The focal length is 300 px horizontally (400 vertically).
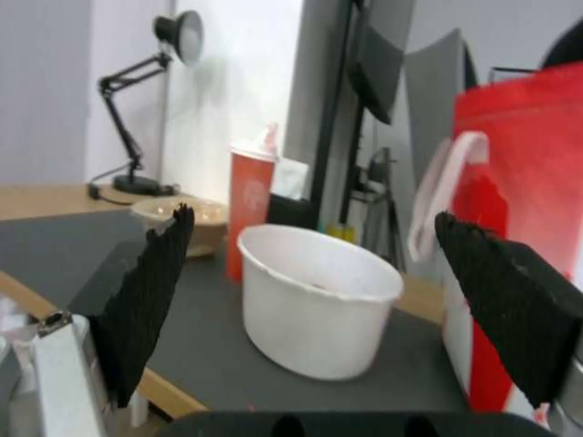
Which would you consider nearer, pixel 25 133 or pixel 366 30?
pixel 366 30

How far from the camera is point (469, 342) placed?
1.011 feet

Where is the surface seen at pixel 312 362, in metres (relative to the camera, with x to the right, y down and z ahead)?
(0.023, 0.122, 0.329)

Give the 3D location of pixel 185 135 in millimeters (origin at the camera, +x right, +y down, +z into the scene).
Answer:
(-407, -235, 1120)

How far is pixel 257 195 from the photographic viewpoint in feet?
1.65

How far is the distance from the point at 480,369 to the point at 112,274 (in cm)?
33.1

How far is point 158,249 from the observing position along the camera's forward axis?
9.5 cm

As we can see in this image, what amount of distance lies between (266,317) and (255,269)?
0.04m

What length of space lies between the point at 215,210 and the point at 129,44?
85.1 centimetres

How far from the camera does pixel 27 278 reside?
0.42m

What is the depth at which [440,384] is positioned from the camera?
379mm

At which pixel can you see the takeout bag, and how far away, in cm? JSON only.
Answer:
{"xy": [525, 200], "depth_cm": 24.5}

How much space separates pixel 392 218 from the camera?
2637mm

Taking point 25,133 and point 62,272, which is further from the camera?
point 25,133

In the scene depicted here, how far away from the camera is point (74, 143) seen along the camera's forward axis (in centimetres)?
123.8

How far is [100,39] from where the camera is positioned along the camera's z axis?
1219 mm

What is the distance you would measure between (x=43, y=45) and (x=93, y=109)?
22.8cm

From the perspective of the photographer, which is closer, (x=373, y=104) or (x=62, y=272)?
(x=62, y=272)
